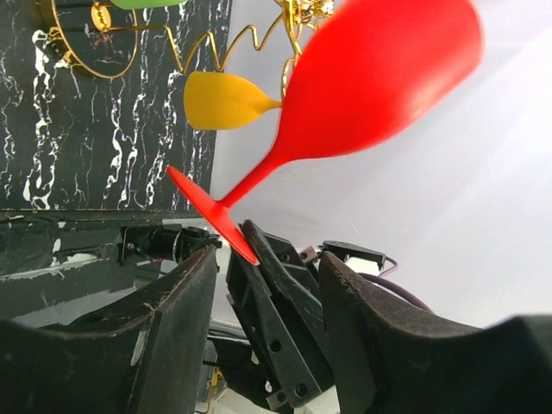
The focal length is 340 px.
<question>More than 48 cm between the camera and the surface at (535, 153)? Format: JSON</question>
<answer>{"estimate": true}</answer>
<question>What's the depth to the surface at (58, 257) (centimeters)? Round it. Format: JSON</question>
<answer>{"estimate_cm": 46}</answer>
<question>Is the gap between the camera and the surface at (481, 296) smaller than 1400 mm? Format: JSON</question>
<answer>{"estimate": true}</answer>
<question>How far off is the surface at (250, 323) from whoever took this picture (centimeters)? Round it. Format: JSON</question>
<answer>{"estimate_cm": 24}</answer>
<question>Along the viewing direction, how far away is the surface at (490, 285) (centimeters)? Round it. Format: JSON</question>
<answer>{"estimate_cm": 77}</answer>
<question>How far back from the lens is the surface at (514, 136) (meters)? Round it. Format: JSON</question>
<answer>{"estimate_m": 0.75}</answer>
